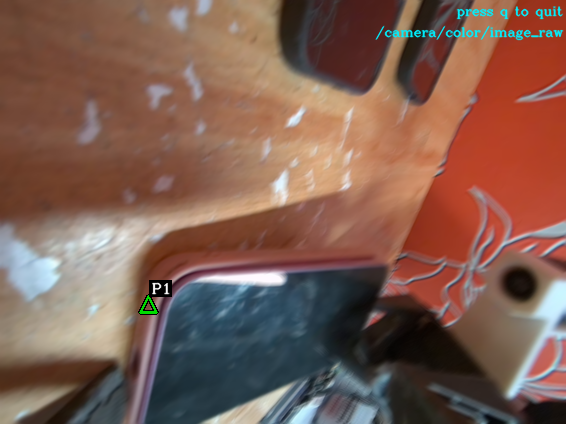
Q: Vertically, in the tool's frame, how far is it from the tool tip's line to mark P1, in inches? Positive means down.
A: -1.1
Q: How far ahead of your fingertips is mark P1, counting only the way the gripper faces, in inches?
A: 0.2
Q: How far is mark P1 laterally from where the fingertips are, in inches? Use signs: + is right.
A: -1.3
